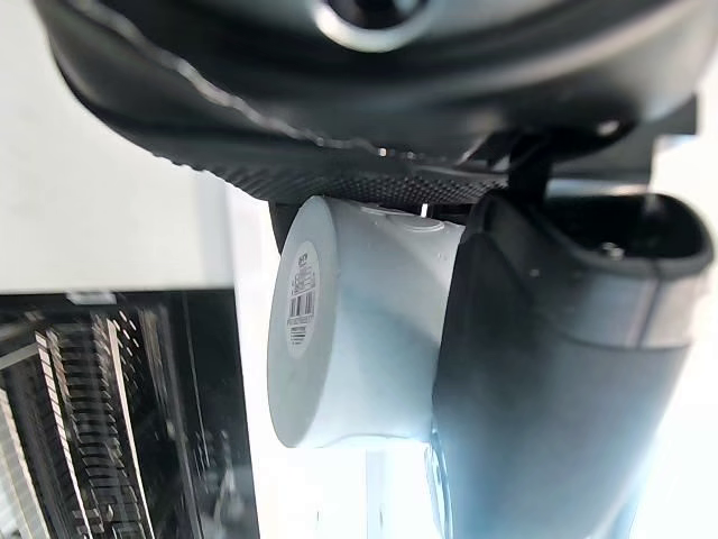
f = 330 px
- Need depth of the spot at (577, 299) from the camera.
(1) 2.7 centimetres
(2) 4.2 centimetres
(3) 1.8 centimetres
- (2) 4.2 centimetres
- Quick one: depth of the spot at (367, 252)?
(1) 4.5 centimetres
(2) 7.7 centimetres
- (2) 7.7 centimetres
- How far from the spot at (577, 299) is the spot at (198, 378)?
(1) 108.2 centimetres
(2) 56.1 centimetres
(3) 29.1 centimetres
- (2) 56.1 centimetres
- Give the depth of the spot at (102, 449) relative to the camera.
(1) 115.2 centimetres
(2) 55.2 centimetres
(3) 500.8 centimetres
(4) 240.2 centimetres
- (2) 55.2 centimetres
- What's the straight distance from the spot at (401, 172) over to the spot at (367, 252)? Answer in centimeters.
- 1.9 centimetres.
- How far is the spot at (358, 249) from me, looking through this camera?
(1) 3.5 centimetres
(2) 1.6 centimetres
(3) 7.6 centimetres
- (3) 7.6 centimetres
